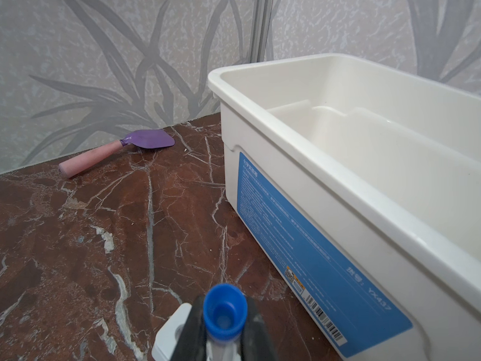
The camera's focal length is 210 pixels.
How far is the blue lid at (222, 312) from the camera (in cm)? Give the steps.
True span ≈ 1.6 cm
Edges: (203, 312), (247, 312)
Span in pixels = 247 - 203 = 44 px
Distance = focal length × true span / span in pixels = 210 × 1.6 / 44 = 7.6 cm
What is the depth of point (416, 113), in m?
0.253
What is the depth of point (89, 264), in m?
0.257
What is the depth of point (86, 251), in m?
0.269
